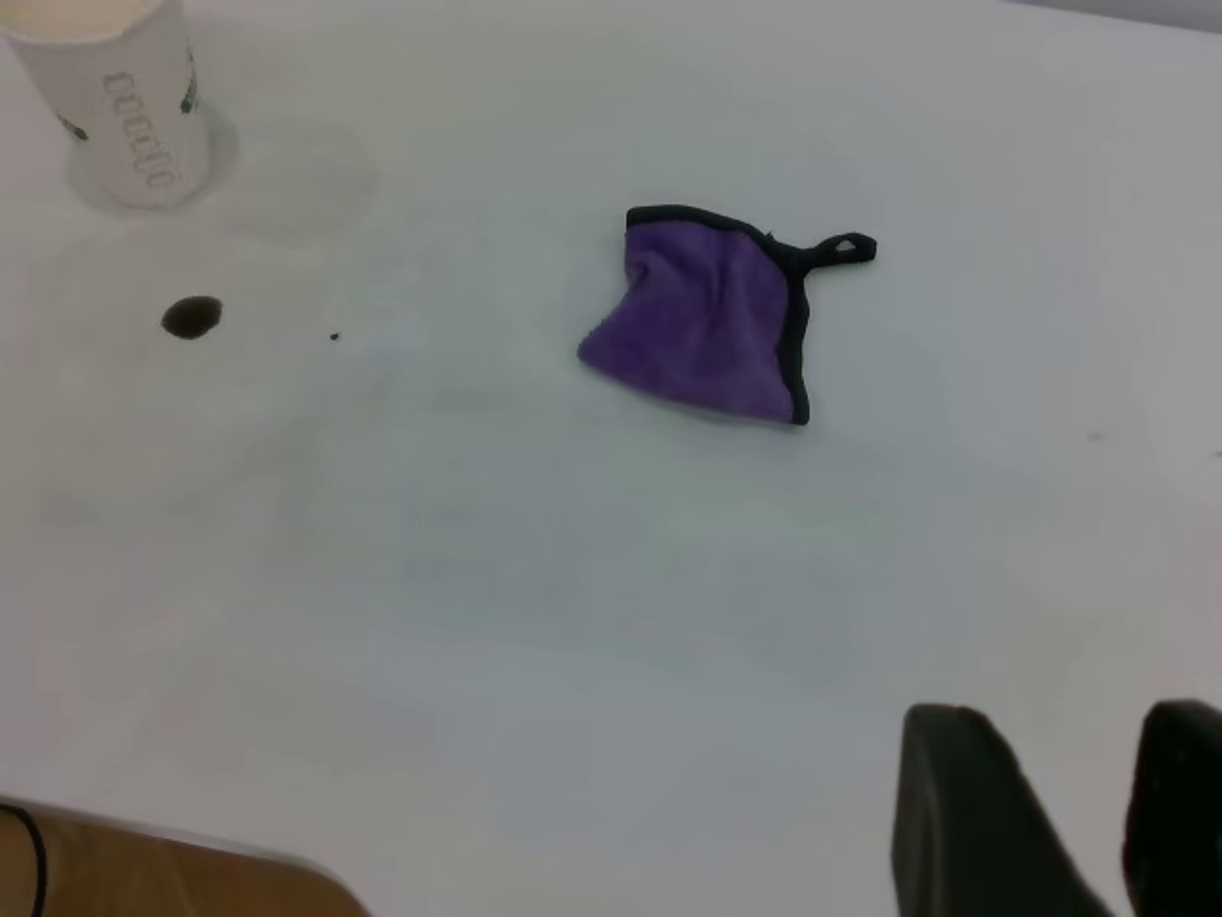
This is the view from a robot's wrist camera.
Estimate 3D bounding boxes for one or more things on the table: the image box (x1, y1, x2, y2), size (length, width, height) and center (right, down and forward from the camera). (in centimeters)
purple cloth: [579, 206, 876, 424]; [12.8, 11.5, 2.2]; [5.8, -8.0, 57.6] cm

